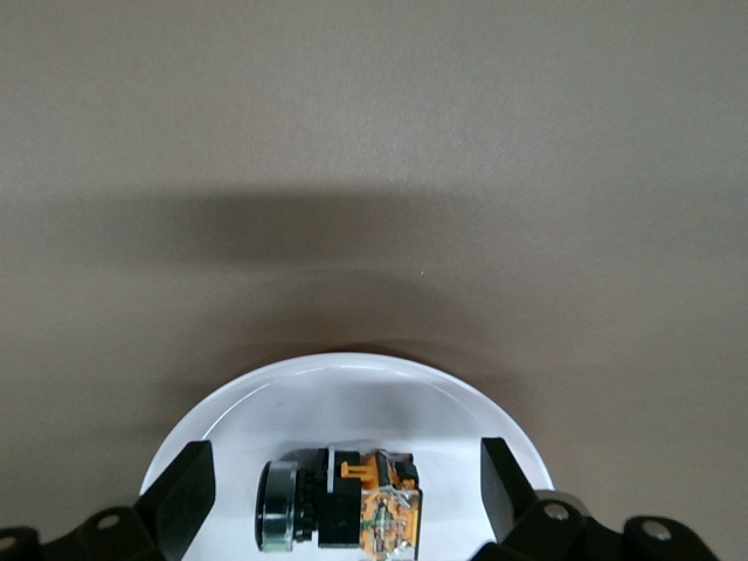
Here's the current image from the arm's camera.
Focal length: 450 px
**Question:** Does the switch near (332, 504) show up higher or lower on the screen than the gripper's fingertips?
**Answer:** lower

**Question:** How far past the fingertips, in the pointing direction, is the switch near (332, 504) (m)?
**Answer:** 0.016 meters

